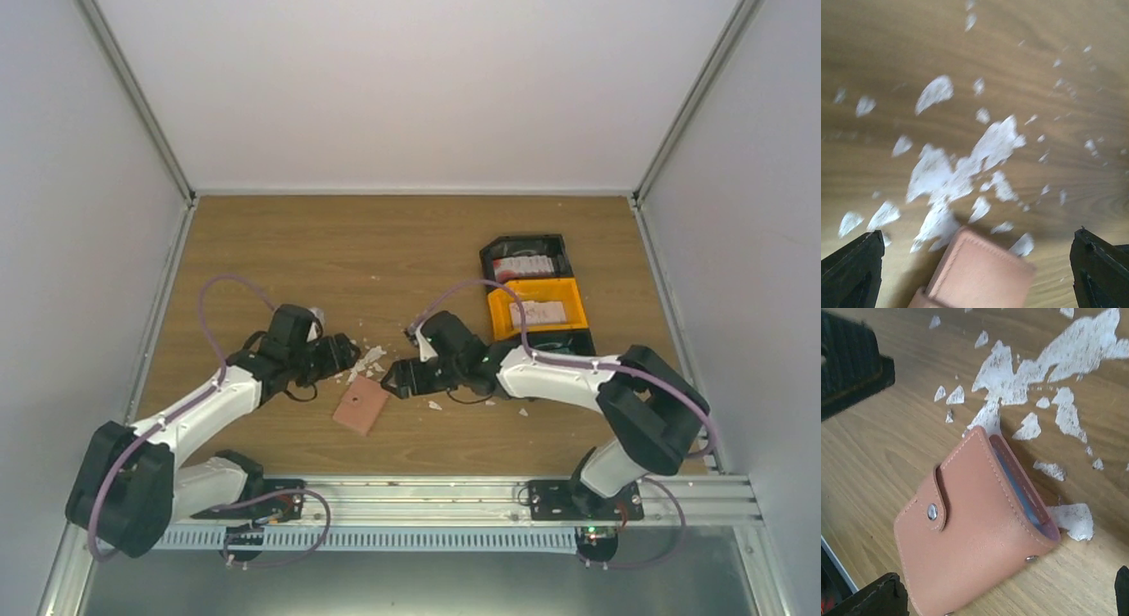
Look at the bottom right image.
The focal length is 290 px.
Input: How far does the TCP still need to travel forward to reach the level of the card holder at [971, 532] in cm?
Output: 5.5 centimetres
Input: gripper to the card holder at [971, 532]: go left or go right?
Output: left
